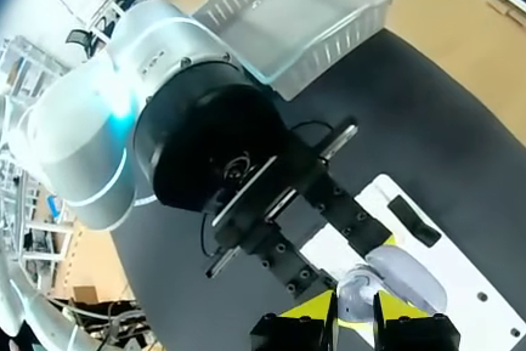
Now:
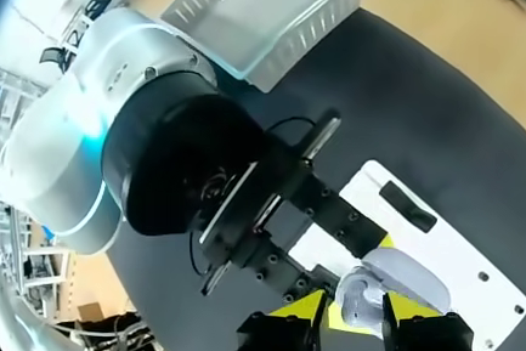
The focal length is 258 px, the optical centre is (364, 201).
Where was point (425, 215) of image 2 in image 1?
[430, 231]
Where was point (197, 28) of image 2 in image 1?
[227, 31]
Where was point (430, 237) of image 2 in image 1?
[433, 252]
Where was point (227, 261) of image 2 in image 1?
[236, 246]
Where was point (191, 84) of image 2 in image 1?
[227, 74]
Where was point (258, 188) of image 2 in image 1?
[272, 184]
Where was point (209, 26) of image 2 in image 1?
[238, 30]
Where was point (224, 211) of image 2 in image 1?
[239, 199]
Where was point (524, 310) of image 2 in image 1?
[520, 333]
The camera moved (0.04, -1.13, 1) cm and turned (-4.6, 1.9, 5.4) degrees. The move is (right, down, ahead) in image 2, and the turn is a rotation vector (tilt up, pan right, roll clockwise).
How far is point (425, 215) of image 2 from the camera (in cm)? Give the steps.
In image 1: (430, 231)
Lens distortion: small
With the camera's turn undone = (430, 231) rotated by (4.6, -1.9, -5.4) degrees = (422, 204)
Parallax in y = 204 − 215 = -11 px
Pixels from centre = 204 − 201 = 3 px
Depth = (focal length × move down − pixels from centre × move ahead) ÷ parallax = (258 × (-1.13) − 3 × 1) ÷ (-11) = (-291.54 − 3) ÷ (-11) = -294.54 ÷ (-11) = 26.8 cm
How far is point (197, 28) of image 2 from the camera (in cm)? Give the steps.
In image 1: (227, 31)
Lens distortion: too large to triangulate
Estimated depth ≈ 34.2 cm
